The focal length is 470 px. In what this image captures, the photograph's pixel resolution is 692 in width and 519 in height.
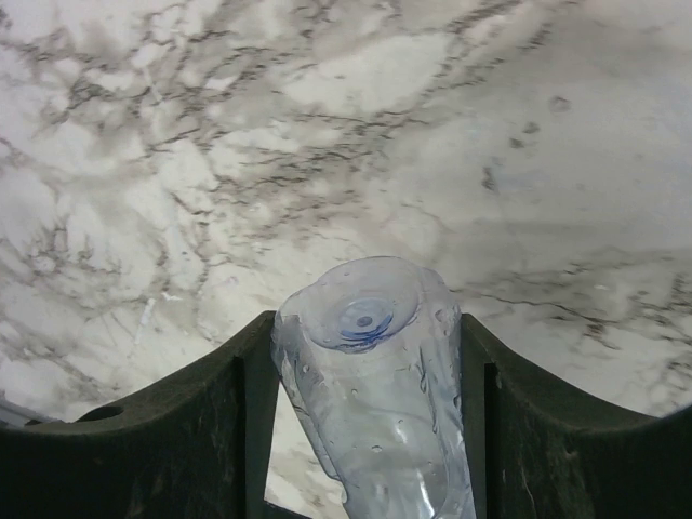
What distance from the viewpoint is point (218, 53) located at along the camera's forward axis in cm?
21.8

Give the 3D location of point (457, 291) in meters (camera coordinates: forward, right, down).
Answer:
(0.202, 0.049, 0.014)

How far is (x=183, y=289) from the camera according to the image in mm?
309

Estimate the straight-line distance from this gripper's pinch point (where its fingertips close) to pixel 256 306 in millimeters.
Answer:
141

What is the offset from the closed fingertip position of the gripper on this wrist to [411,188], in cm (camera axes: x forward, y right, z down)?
(4.5, 2.0, -4.9)

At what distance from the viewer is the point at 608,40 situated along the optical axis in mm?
137

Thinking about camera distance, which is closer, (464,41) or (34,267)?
(464,41)

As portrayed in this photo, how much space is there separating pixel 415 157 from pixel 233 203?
11.0cm

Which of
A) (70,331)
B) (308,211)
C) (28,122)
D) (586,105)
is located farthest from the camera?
(70,331)

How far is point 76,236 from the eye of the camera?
1.149 feet

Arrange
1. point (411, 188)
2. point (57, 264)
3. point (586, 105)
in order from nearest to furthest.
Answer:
point (586, 105)
point (411, 188)
point (57, 264)

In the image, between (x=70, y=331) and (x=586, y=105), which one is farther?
(x=70, y=331)

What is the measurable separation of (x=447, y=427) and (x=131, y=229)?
254 mm

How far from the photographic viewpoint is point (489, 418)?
0.096 meters

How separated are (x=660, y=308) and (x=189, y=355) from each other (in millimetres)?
289

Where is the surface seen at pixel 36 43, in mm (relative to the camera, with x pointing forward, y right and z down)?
(285, -177, -124)

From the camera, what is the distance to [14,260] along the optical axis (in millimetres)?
420

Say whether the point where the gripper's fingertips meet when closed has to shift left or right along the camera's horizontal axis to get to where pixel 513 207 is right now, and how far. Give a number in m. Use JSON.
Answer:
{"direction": "right", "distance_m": 0.057}

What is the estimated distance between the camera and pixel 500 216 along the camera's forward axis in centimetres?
17.8

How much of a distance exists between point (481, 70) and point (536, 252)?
0.231 feet

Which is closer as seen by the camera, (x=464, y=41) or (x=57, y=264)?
(x=464, y=41)

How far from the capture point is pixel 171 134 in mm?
257

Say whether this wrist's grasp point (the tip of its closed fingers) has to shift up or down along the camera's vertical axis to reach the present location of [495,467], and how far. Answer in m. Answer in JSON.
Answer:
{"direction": "down", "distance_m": 0.023}

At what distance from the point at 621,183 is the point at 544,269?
0.043m

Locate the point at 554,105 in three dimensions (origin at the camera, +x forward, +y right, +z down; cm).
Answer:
(15.3, 7.0, -5.2)

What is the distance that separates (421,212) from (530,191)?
0.046 meters

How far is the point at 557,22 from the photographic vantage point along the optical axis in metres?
0.143
